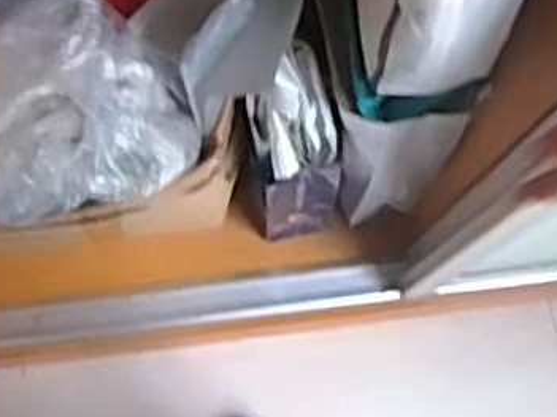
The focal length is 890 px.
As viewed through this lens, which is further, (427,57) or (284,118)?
(284,118)

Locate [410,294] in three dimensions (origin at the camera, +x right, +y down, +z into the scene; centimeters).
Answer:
(17.5, 11.5, 123.4)

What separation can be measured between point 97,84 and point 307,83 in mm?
249

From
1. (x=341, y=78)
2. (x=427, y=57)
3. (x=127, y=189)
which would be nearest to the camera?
(x=427, y=57)

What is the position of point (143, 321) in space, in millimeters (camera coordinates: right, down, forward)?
(-195, 163, 1280)

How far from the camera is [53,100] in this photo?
0.829 meters

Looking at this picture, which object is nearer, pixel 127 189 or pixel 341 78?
pixel 127 189

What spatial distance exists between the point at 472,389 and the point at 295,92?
24.62 inches

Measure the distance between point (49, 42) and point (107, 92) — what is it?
0.072 meters

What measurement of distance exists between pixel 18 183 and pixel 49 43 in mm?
139

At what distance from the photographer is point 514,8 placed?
2.370 feet

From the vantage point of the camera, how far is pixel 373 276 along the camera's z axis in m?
1.273

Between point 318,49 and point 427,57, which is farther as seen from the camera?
point 318,49

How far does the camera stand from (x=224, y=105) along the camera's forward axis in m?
0.961

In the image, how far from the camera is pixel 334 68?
0.969 m

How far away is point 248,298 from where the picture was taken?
1291mm

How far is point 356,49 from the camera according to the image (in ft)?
3.027

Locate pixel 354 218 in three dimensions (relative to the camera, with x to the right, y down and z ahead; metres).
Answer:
(0.102, 0.013, 1.240)

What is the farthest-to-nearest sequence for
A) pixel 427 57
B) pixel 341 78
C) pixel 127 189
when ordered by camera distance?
pixel 341 78 → pixel 127 189 → pixel 427 57

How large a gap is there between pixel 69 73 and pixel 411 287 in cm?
59.3

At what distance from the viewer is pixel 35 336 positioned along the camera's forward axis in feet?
4.034

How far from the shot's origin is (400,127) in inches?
39.02
